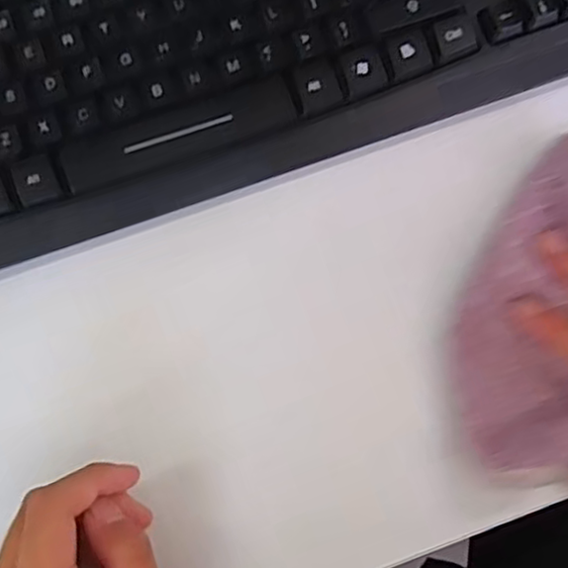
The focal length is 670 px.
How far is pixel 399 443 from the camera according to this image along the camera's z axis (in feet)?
1.062

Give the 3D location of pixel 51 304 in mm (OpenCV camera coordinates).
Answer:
(-112, 11, 322)

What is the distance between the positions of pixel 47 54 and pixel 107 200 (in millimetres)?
76

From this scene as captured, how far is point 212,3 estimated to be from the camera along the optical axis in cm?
34.1

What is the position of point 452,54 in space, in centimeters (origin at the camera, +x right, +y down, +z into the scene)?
(8.2, -11.1, 33.7)

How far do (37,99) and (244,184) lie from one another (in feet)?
0.348

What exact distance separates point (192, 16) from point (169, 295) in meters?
0.136

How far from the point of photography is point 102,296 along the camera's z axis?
0.322 m

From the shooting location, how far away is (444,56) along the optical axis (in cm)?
33.7

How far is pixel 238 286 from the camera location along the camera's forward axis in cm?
33.8

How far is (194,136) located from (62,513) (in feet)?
0.596

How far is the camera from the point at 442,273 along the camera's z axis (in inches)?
13.14

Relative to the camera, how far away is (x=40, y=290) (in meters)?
0.322

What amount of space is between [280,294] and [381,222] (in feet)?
0.205

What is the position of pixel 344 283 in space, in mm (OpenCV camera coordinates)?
(31, 1, 341)

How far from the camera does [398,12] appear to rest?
34.0 centimetres

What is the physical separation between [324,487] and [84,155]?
19.7cm

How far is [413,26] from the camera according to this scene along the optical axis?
13.25 inches
